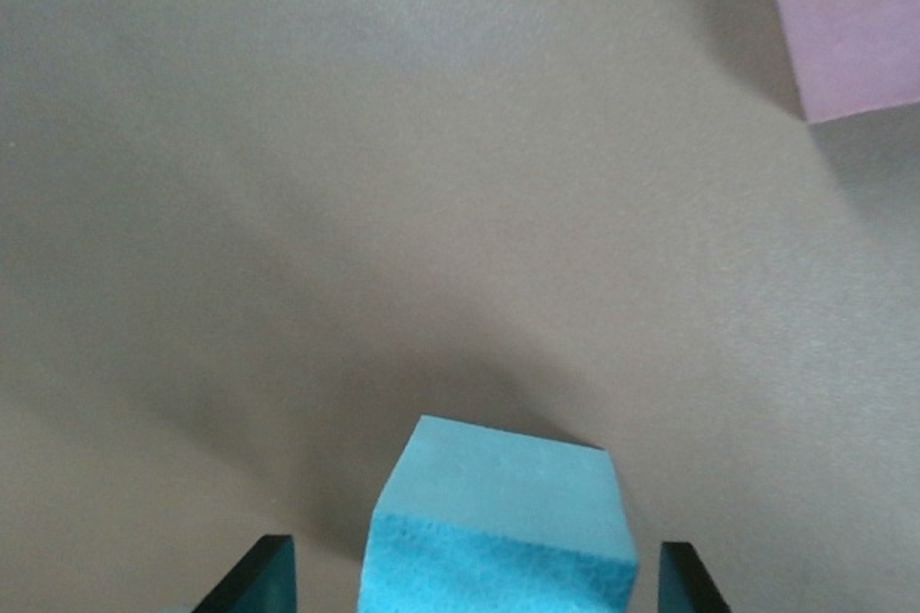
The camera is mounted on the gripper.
If the pink block located at 890,26 slid steadily leftward across the picture while the light blue block located at 500,567 stayed put, would their side-to-side gap shrink at first? Answer: Yes
If the light blue block located at 500,567 is pushed straight away from the pink block located at 890,26, which way does the light blue block located at 500,567 slide in the image, left or right? Answer: Left
Suppose a haze effect is added that grows stronger toward the bottom of the picture; which of the light blue block located at 500,567 or the pink block located at 890,26 looks hazier? Answer: The light blue block
